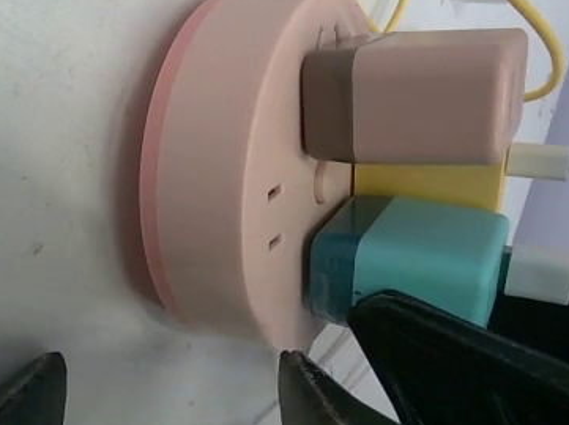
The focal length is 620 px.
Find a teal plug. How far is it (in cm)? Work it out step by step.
Location: (429, 251)
Endpoints: (309, 259), (500, 261)
Apparent size = √((500 - 309)² + (261 - 259)²) = 191 px
Actual size ≈ 4.6 cm
Distance = focal length · actual size / apparent size = 620 · 4.6 / 191 = 14.9 cm
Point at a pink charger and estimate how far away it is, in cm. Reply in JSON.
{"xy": [237, 199], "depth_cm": 12.9}
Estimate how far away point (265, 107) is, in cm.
12.9
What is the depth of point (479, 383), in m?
0.140
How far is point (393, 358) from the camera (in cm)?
15.1
